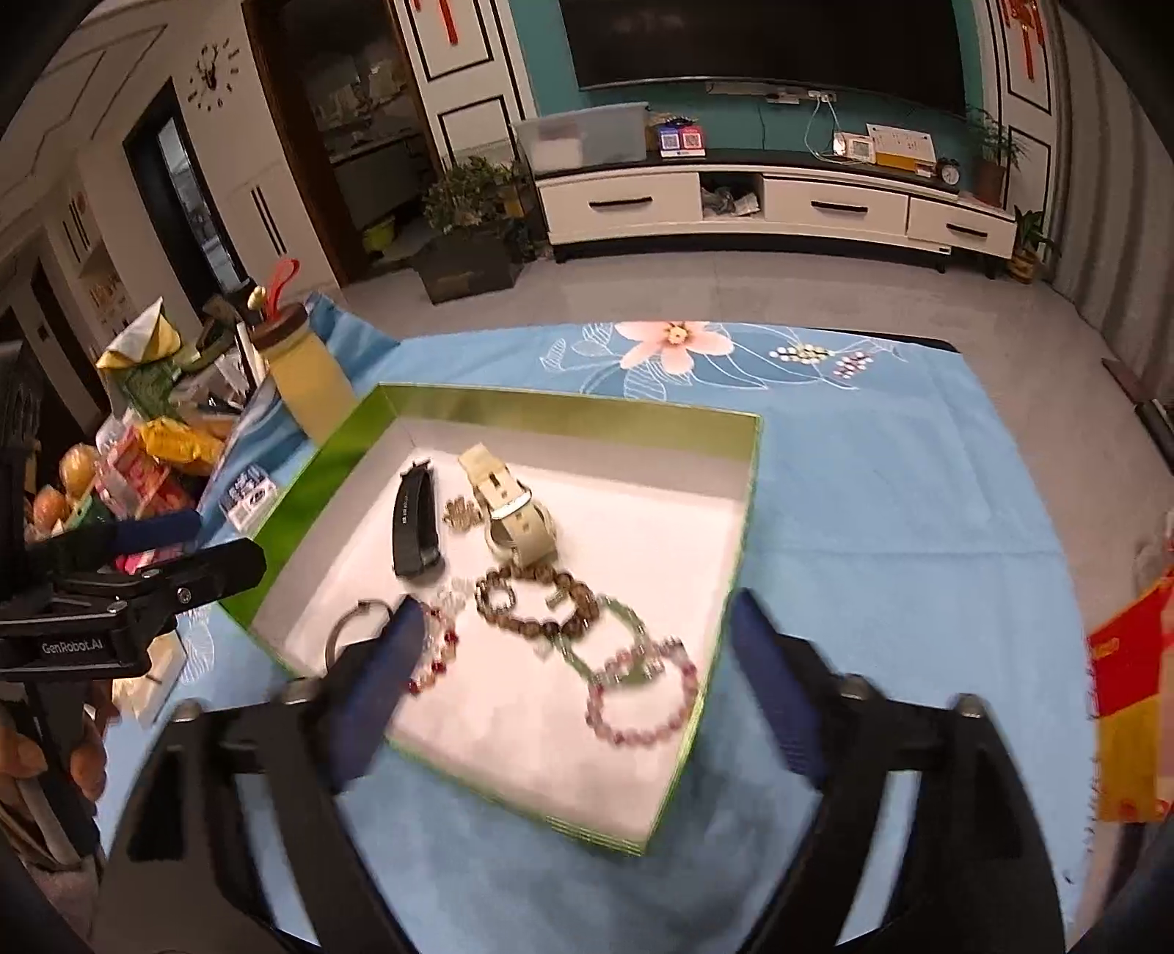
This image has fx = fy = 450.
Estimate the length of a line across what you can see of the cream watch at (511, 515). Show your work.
Physical size: about 7.7 cm
Edges: (475, 446), (535, 561)
Apparent size = sqrt((535 - 475)^2 + (561 - 446)^2) = 130 px
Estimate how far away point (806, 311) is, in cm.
121.1
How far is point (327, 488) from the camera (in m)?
0.287
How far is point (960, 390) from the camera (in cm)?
29.4
